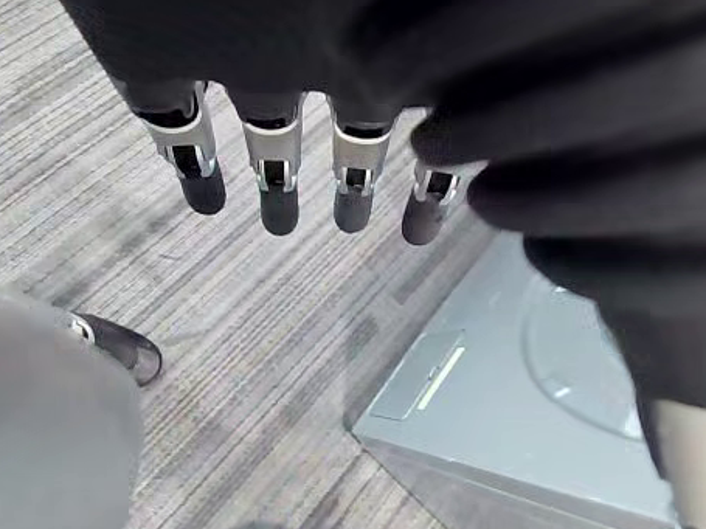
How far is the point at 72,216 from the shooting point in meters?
0.572

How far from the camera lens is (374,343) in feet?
2.280

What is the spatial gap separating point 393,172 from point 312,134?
5.51 inches

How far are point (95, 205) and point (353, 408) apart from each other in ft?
1.398

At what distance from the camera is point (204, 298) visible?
61.2 centimetres

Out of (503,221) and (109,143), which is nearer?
(503,221)

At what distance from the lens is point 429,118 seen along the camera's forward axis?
6.3 cm

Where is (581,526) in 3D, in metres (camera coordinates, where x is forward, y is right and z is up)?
(0.337, 0.172, -0.197)

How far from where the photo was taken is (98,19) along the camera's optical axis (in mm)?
65

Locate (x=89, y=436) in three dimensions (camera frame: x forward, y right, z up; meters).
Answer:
(0.168, -0.094, -0.062)

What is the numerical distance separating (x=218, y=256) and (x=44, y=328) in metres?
0.448

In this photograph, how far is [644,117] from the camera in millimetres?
47

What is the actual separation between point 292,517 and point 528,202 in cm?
65.7

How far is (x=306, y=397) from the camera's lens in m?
0.642

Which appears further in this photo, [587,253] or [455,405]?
[455,405]

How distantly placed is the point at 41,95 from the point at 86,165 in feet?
0.310

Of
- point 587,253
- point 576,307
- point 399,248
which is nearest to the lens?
point 587,253

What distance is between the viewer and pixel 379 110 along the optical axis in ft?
0.275

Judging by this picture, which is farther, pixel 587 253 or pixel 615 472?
pixel 615 472

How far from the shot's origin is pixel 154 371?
1.872 feet

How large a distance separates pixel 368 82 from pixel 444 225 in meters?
0.731

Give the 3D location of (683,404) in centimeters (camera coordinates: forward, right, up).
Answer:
(10.5, 7.7, -3.2)

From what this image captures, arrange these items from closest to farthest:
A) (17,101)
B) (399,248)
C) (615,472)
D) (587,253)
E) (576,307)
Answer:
(587,253) < (615,472) < (576,307) < (17,101) < (399,248)
